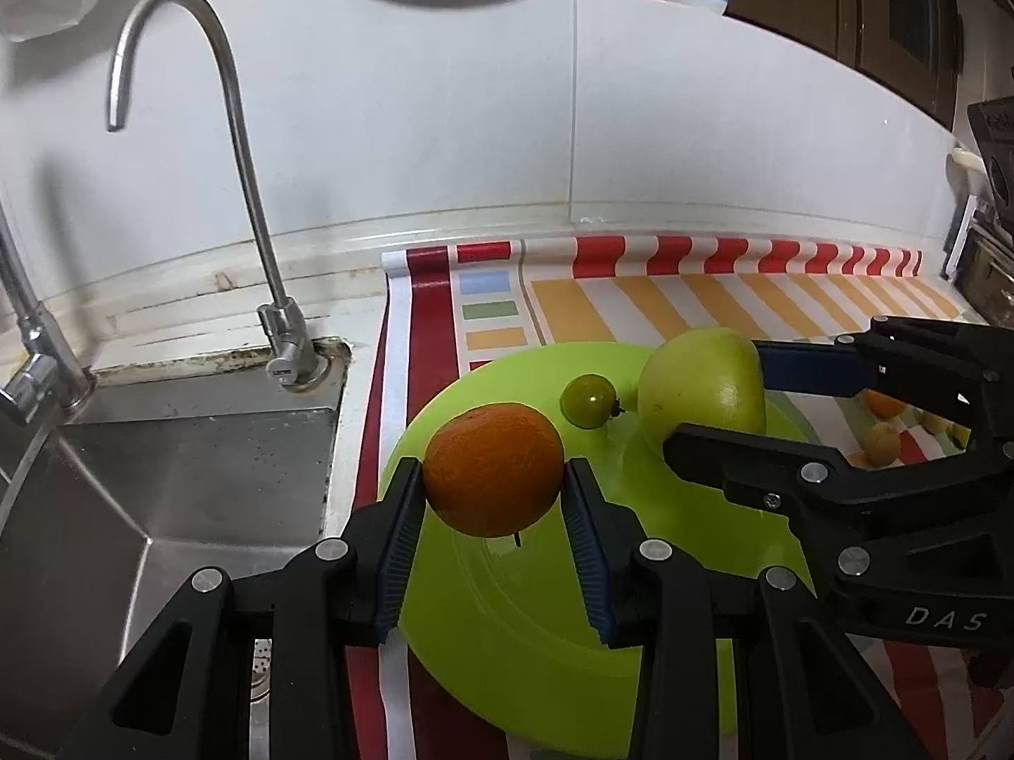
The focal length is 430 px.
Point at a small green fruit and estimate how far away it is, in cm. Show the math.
Location: (589, 400)
Edge pixels: (566, 418), (612, 385)
Size in pixels = √((612 − 566)² + (418 − 385)²) = 57 px
True size ≈ 2.9 cm
Depth = focal length × true size / size in pixels = 430 × 2.9 / 57 = 21.9 cm
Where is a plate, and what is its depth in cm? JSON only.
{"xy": [533, 655], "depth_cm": 12.7}
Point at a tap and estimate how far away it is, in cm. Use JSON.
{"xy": [258, 219], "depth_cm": 22.0}
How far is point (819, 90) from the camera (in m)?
0.273
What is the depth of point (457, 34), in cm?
24.4
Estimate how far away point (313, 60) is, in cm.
23.8
